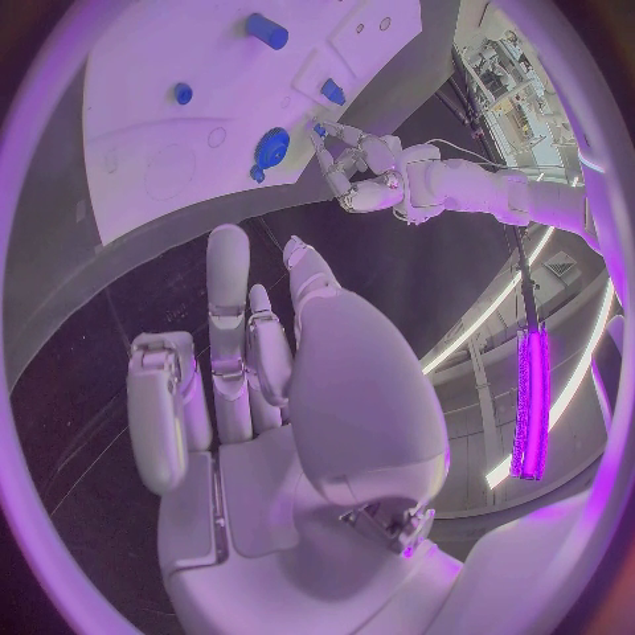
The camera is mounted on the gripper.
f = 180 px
closest to cam between the spot at pixel <388, 291> and the spot at pixel <291, 177>?
A. the spot at pixel <291, 177> B. the spot at pixel <388, 291>
Answer: A.
What is the direct line distance between the spot at pixel <211, 179> and the spot at pixel <291, 177>?
A. 8.4 inches B. 5.6 inches C. 12.7 inches
Answer: A.
How far away from the viewer does the spot at pixel <271, 204> sit?
A. 15.9 inches B. 30.2 inches
Answer: A.
The spot at pixel <404, 289> and the spot at pixel <388, 291>: distance?
A. 3.6 inches B. 5.8 inches
Answer: A.
How far off is the spot at pixel <287, 131> from whoever took this picture?
A. 4.0 inches B. 8.9 inches C. 6.0 inches
Answer: B.
What is the distance between the camera and the spot at pixel <211, 179>?
A. 14.5 inches B. 7.9 inches C. 4.3 inches
Answer: B.
What's the camera's distance to the spot at pixel <404, 289>?
A. 17.5 inches B. 71.9 inches C. 8.6 inches D. 35.5 inches
Answer: D.
